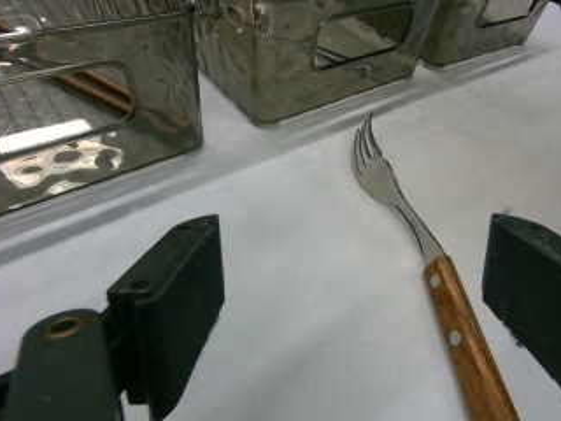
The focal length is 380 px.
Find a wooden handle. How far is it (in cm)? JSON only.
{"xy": [486, 392], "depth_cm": 13.7}
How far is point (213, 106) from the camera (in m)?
0.244
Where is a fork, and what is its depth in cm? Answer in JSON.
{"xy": [475, 356], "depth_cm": 14.5}
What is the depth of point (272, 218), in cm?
19.2
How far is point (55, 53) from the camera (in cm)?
13.7
